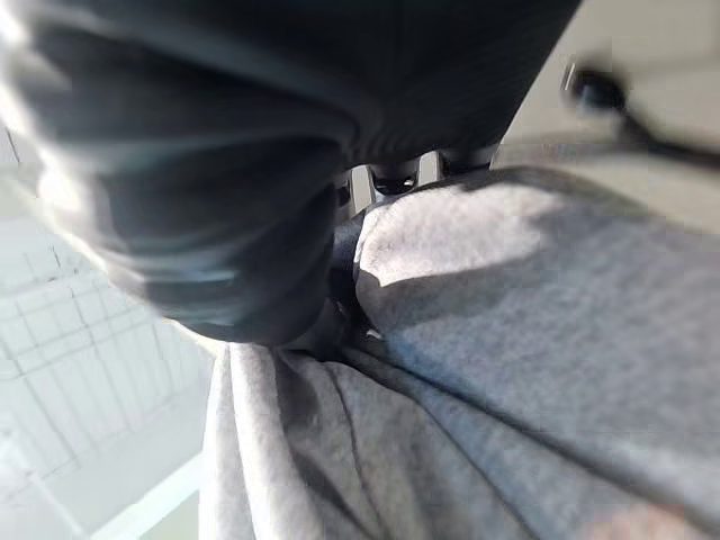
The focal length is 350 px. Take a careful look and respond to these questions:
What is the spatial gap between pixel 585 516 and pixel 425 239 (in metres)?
0.057

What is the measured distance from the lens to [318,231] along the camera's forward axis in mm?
70

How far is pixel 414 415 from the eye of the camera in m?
0.071

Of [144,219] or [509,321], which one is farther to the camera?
[509,321]

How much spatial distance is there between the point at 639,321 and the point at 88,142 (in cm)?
8.7

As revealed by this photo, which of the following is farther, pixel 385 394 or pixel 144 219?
pixel 385 394

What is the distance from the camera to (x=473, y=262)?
7.7cm

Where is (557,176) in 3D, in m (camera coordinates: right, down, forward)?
(0.045, -0.023, 0.075)

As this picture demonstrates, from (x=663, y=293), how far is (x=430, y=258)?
40mm

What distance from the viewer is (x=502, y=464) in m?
0.064

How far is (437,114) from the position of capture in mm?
73

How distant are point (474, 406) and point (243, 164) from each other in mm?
63

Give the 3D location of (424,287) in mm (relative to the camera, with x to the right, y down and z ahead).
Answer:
(18, 0, 78)

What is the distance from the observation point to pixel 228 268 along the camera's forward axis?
6.3 cm

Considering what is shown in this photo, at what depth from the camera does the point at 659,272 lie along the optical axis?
0.199ft

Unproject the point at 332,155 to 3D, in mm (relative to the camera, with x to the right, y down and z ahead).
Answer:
(-2, -23, 62)

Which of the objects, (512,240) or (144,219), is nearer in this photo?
(144,219)

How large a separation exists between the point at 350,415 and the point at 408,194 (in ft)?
0.180

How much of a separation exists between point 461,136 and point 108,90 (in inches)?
2.74

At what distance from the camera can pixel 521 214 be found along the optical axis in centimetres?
7.6

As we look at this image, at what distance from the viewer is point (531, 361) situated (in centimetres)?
6.8
